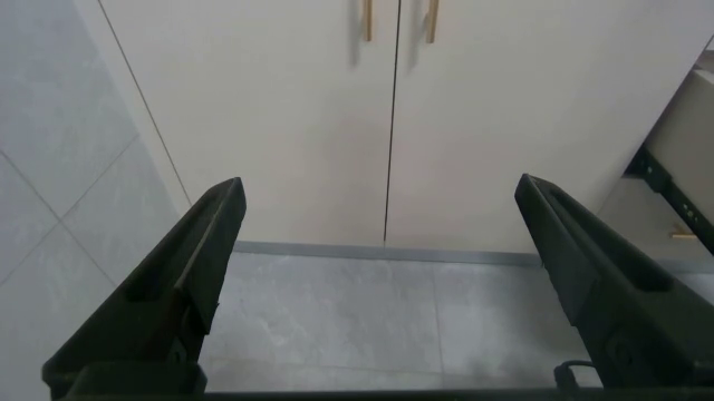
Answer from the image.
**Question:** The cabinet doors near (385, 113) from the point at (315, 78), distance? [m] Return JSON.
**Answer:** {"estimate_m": 0.120}

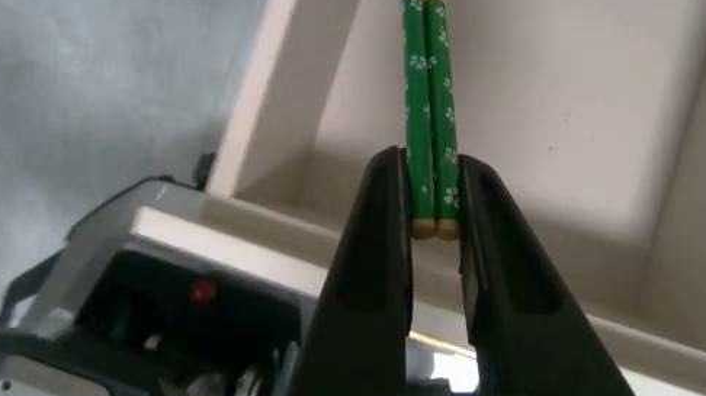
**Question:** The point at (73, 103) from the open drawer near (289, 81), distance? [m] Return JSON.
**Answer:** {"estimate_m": 0.743}

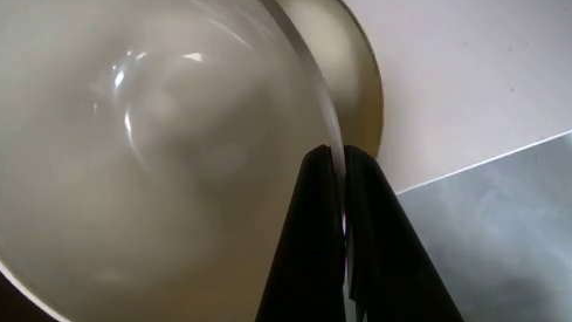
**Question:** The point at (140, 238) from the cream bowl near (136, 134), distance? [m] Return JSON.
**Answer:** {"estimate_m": 0.051}

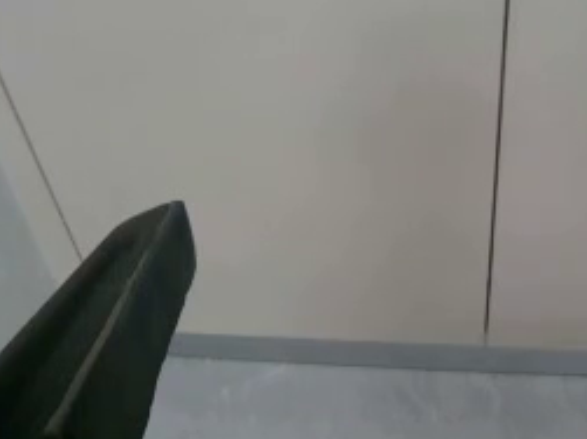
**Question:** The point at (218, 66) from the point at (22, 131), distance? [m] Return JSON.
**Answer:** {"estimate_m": 0.192}

